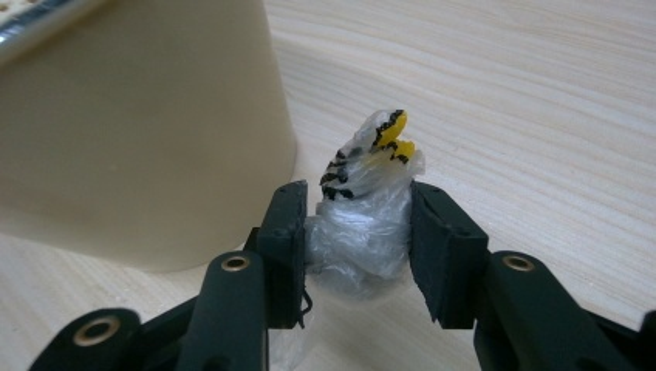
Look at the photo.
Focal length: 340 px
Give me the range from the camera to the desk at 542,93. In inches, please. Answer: Estimated at 8 in.
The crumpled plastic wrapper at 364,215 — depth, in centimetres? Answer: Looks like 10 cm.
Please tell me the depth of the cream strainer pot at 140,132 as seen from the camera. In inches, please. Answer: I'd say 4 in.
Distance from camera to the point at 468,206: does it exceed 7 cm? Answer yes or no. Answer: yes
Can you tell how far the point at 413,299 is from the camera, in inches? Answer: I'd say 6 in.
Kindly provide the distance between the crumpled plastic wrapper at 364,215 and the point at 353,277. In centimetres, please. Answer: Best guess: 2 cm.
